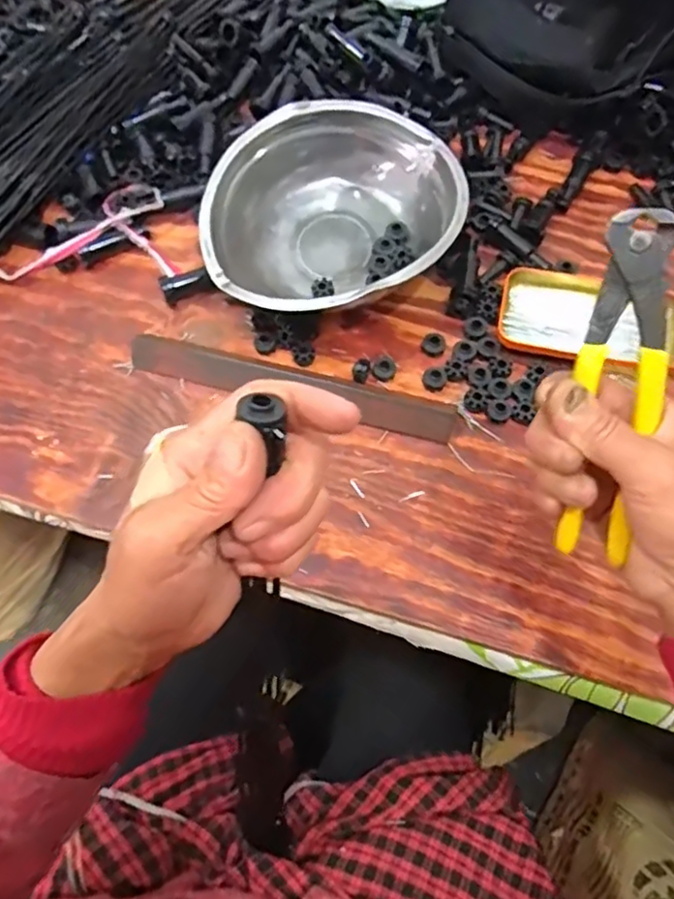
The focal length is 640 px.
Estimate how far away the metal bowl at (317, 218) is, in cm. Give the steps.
Endpoints: (199, 205), (469, 205)
Real span ≈ 22.0 cm
Span in the image = 469 − 199 = 270 px
Depth = focal length × real span / span in the image = 640 × 22.0 / 270 = 52.1 cm
